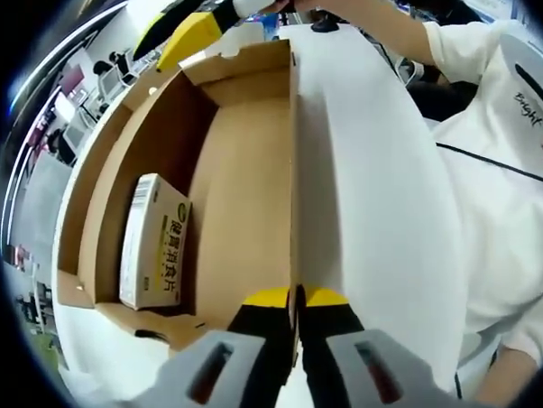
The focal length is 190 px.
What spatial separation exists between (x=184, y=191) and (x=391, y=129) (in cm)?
27.3

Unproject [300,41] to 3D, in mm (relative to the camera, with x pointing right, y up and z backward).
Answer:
(61, 416, -354)

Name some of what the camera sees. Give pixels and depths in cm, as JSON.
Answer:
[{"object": "brown shoe box", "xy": [242, 164], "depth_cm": 21.6}]

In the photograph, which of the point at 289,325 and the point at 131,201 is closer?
the point at 289,325

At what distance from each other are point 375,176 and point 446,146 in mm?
146

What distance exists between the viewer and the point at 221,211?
0.649 feet

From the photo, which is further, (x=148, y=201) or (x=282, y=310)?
(x=148, y=201)

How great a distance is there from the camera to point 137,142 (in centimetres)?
15.7

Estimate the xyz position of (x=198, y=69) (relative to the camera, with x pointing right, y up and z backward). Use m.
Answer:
(-0.106, 0.183, -0.200)

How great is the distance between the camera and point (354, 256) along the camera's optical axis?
0.153 metres

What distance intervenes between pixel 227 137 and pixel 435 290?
30.0 cm

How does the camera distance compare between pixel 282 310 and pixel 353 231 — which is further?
pixel 353 231

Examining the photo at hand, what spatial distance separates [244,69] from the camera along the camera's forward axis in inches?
8.14

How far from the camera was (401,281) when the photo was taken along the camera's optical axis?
5.18 inches

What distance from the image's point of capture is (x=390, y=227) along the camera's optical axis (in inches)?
6.05

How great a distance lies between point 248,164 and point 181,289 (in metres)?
0.159

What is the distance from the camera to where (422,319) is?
11.0 centimetres

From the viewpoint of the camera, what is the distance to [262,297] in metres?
0.092
